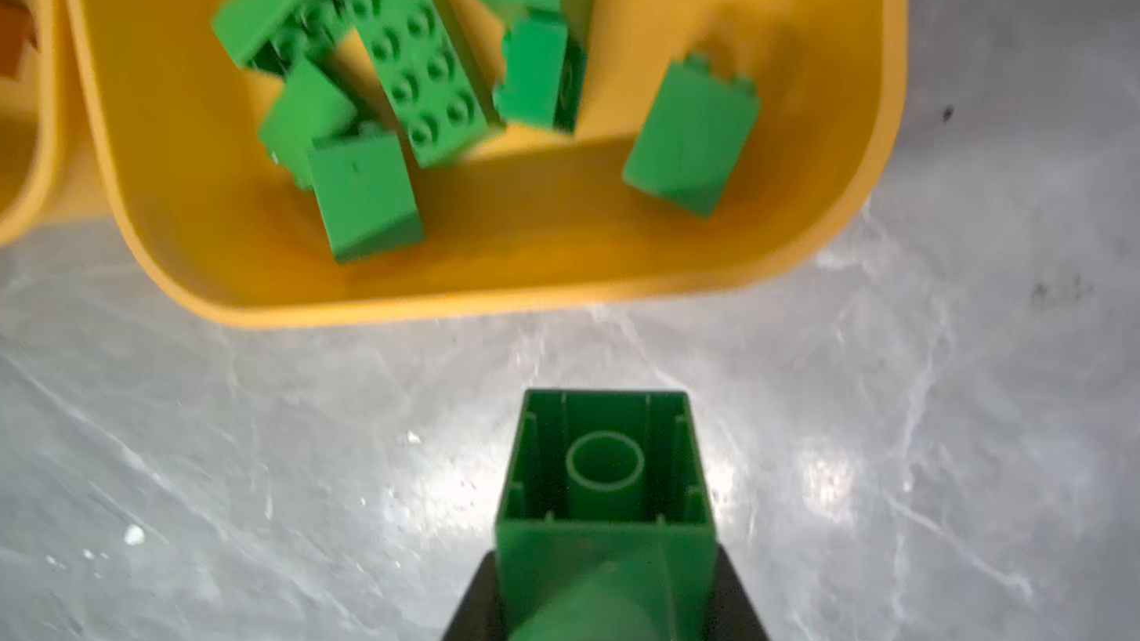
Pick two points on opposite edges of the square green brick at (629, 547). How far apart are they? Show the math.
Actual span ~ 3.1 cm
Opposite edges: (496, 546), (716, 549)
Apparent span = sqrt((716 - 496)**2 + (549 - 546)**2) = 220 px
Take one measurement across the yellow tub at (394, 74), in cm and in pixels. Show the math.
Actual span ~ 24.1 cm
Opposite edges: (82, 74), (905, 74)
Apparent span = 905 - 82 = 823 px
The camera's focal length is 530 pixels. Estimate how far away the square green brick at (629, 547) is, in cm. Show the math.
Depth = focal length * actual span / apparent span = 530 * 3.1 / 220 = 7.5 cm
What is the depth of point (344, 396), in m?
0.244
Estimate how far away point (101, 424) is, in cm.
27.3
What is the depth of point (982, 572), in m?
0.203
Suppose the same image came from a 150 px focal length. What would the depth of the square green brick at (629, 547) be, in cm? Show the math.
Depth = focal length * actual span / apparent span = 150 * 3.1 / 220 = 2.1 cm
